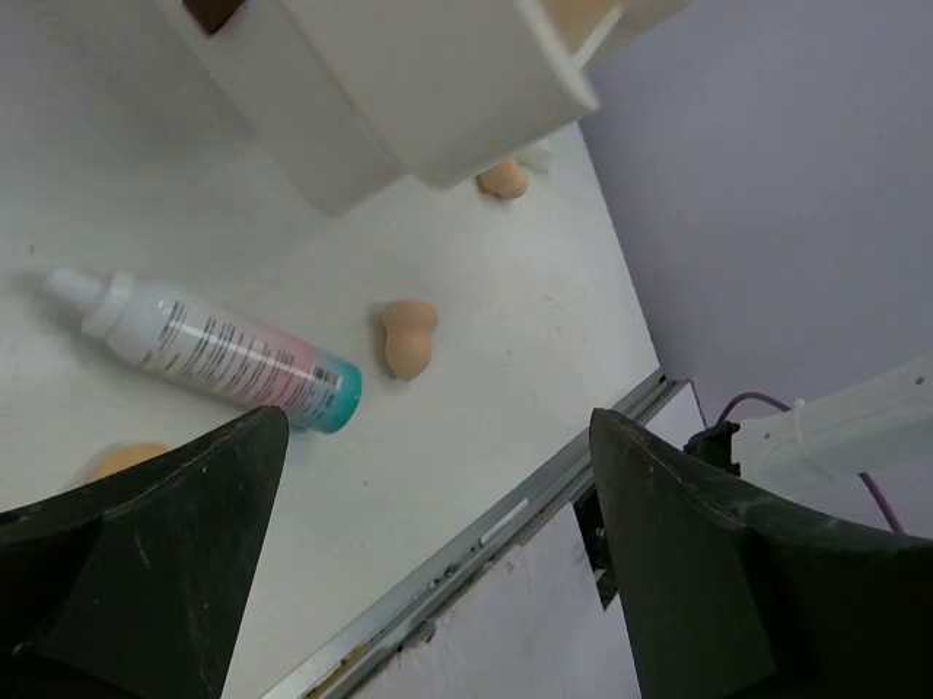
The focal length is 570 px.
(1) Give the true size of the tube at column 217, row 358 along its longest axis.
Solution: Maybe 157 mm.
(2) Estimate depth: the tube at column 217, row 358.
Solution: 272 mm, roughly.
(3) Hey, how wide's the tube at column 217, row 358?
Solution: About 41 mm, judging by the image.
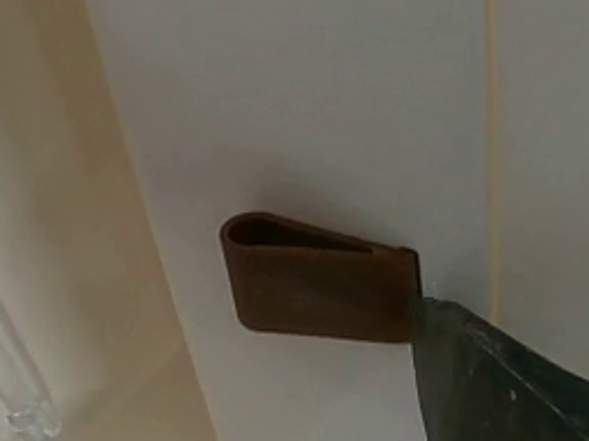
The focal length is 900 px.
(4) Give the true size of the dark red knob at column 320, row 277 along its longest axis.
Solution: Maybe 35 mm.
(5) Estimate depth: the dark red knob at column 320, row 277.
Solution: 155 mm, roughly.
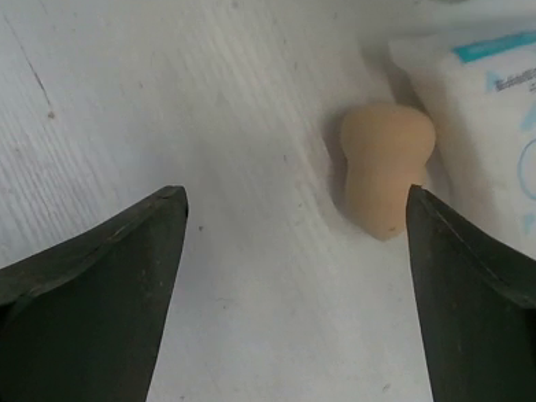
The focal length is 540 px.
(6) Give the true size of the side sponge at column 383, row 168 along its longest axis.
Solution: Maybe 52 mm.
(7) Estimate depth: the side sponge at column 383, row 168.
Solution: 207 mm, roughly.
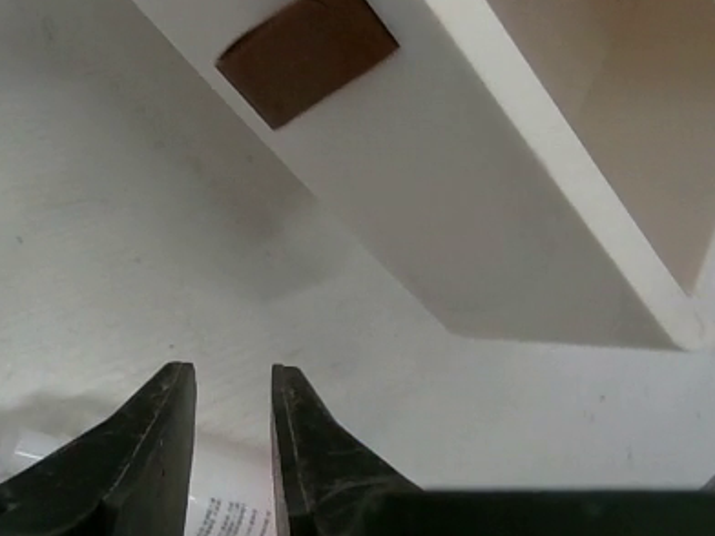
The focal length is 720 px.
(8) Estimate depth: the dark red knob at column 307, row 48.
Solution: 148 mm, roughly.
